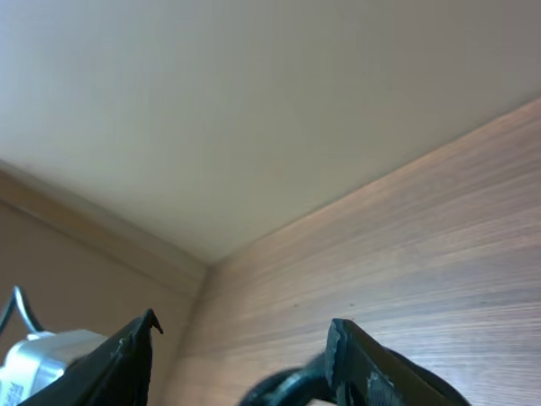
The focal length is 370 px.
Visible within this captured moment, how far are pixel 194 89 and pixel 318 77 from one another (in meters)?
0.187

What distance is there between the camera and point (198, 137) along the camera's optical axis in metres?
0.624

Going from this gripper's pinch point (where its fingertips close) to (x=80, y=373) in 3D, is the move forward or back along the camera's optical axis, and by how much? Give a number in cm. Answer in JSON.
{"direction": "back", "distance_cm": 3.4}

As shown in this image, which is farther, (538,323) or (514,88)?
(514,88)

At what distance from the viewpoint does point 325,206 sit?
68.3cm

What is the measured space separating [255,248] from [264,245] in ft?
0.135

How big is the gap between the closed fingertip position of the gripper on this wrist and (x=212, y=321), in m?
0.815

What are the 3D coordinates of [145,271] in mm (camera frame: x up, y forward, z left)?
(-186, 973, 340)

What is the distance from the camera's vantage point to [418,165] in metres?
0.522

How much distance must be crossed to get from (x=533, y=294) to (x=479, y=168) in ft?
0.540

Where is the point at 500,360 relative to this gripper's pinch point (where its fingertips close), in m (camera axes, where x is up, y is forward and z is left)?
(-0.094, 0.216, -0.195)

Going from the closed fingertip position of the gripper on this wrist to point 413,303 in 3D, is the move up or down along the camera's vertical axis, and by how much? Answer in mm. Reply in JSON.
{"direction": "down", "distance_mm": 76}

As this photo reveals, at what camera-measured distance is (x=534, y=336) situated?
30.0cm

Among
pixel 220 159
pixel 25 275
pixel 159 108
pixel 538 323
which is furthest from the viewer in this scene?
pixel 25 275

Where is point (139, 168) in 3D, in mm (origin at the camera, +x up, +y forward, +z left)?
(73, 753, 278)

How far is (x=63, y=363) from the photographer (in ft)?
0.391

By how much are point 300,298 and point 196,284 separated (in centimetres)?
50.7

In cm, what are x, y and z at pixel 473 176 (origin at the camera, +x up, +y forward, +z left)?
(3.0, 43.2, -23.1)

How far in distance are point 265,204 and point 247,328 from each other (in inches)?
9.58

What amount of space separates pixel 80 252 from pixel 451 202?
857mm

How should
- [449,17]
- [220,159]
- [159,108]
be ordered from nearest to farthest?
[449,17] → [159,108] → [220,159]

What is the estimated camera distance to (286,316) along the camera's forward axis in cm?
60.8

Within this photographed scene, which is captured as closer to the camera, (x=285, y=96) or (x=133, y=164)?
(x=285, y=96)

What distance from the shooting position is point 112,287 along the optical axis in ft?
3.029

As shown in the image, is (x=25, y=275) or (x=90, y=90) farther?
(x=25, y=275)

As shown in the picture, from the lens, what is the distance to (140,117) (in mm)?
621

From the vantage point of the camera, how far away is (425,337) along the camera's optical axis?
1.240ft
